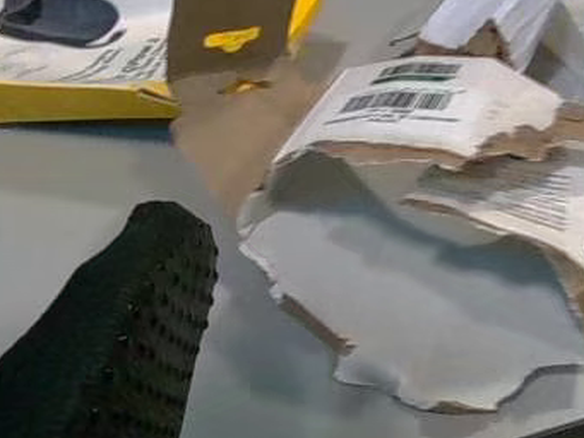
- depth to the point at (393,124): 0.17m.
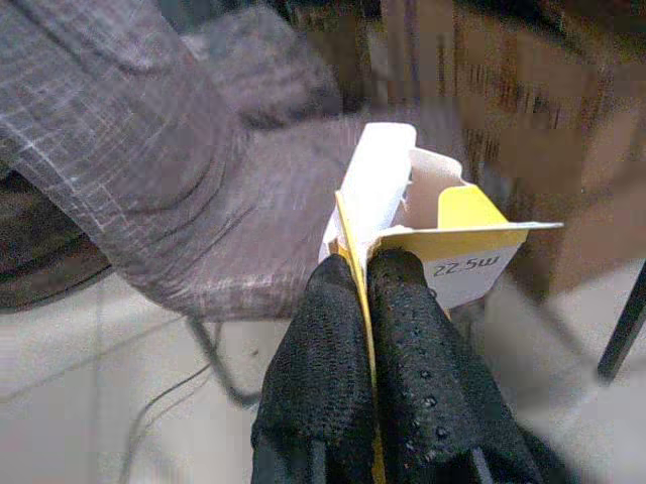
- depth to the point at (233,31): 1.12m.
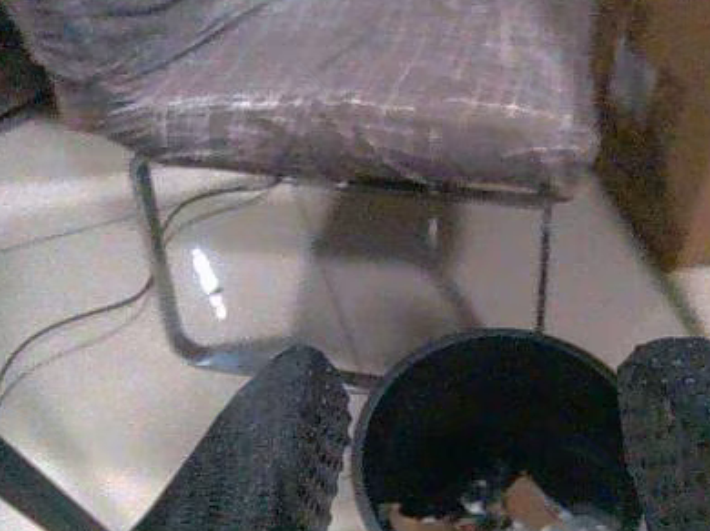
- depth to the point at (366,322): 0.96m.
